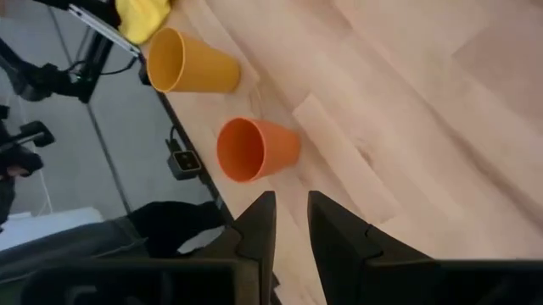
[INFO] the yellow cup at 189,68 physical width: 0.068 m
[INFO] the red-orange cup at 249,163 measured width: 0.066 m
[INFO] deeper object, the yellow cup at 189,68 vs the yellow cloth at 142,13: the yellow cloth
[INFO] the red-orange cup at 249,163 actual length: 0.114 m
